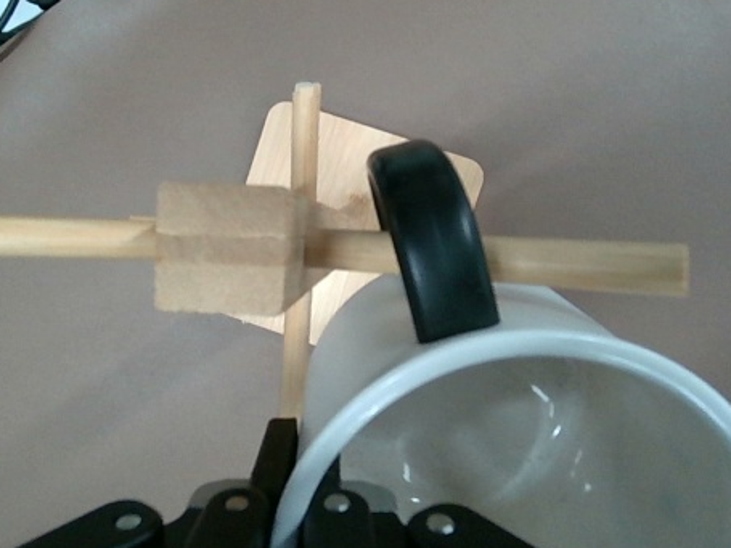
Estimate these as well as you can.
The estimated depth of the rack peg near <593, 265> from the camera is 0.125 metres.
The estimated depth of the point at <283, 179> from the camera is 0.446 metres.
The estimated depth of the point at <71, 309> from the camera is 0.470 metres.
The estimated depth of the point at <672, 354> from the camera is 0.455 metres.
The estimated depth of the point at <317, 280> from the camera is 0.142 metres.
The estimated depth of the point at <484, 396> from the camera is 0.198 metres.
